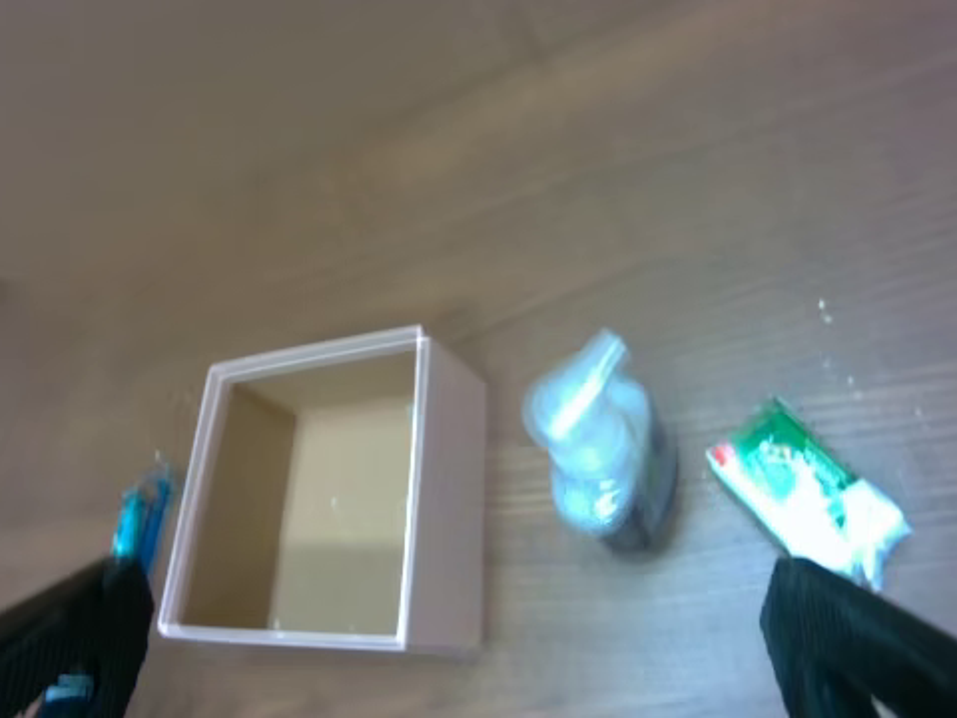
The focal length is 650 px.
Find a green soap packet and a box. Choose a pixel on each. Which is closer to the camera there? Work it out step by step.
Green soap packet: at (836, 521), depth ≈ 33.4 cm
Box: at (325, 559), depth ≈ 50.3 cm
Comparison: 33.4 < 50.3
Closer to the camera: green soap packet
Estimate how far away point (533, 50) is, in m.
0.582
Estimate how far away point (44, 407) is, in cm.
78.3
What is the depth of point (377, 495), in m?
0.505
